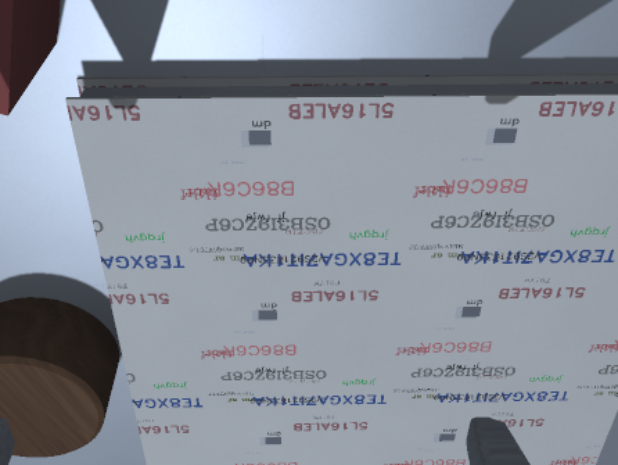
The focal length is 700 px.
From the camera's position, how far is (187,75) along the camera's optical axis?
15.7cm

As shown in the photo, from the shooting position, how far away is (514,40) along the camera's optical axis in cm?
15.4

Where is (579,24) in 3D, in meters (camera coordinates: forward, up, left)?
(0.152, 0.046, -0.059)

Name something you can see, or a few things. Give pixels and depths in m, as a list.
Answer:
- cylinder [35,375]: 0.182 m
- book [384,278]: 0.182 m

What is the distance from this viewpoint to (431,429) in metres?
0.222

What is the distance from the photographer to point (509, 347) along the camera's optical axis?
0.656 feet

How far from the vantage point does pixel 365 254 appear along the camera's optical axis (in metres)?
0.177

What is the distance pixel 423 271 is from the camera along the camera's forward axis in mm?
181

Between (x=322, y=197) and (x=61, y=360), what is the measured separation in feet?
0.266

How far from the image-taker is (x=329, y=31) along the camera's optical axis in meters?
0.151

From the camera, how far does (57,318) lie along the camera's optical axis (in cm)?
19.3

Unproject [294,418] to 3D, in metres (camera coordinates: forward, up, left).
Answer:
(0.217, -0.057, 0.004)

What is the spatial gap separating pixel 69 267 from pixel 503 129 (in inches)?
4.68

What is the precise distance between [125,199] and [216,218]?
2.2 centimetres

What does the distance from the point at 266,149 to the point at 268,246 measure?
0.093 feet
